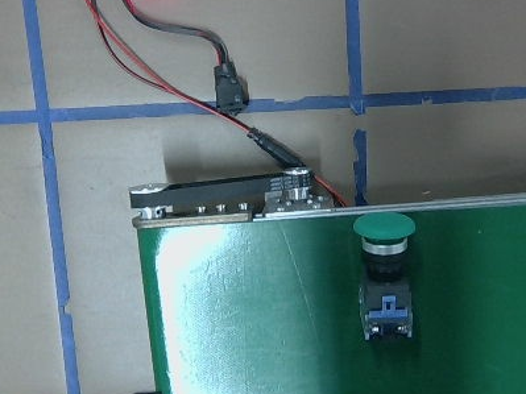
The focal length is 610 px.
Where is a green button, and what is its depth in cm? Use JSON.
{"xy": [379, 227], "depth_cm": 39.7}
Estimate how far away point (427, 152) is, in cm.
47.2
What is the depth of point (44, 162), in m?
0.474
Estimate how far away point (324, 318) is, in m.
0.418
